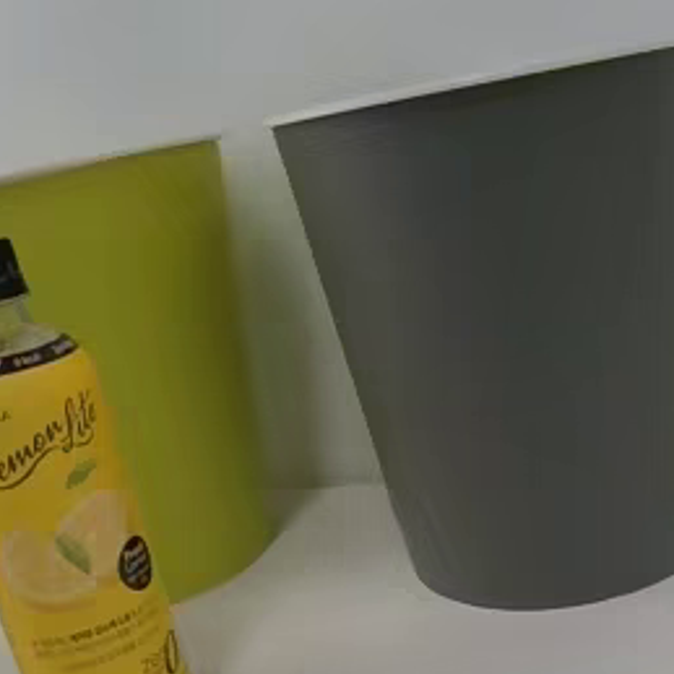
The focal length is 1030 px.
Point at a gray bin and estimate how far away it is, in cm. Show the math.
Position in the image: (526, 323)
Opposite edges: (493, 82), (589, 599)
Apparent size = sqrt((589 - 493)^2 + (599 - 82)^2) = 526 px
Real size: about 22.6 cm
Depth = focal length * real size / apparent size = 1030 * 22.6 / 526 = 44.3 cm
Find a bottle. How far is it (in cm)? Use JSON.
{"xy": [24, 433], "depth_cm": 35.5}
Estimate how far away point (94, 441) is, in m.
0.374
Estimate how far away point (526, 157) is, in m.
0.382
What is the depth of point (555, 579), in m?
0.465
